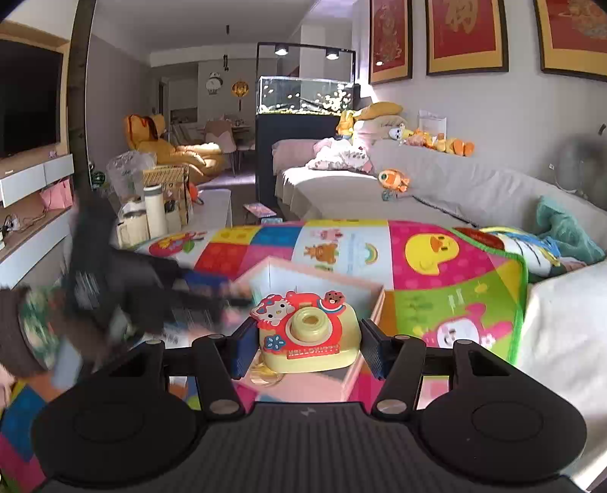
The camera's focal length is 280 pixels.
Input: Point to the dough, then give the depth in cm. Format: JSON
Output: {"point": null, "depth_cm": null}
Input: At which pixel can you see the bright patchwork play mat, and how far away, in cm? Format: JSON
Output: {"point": [430, 254], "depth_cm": 53.2}
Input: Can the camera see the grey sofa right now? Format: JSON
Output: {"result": true}
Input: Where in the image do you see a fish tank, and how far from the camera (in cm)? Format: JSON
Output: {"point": [304, 94], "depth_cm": 237.5}
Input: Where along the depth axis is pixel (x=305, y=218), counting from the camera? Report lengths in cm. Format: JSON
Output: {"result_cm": 135.3}
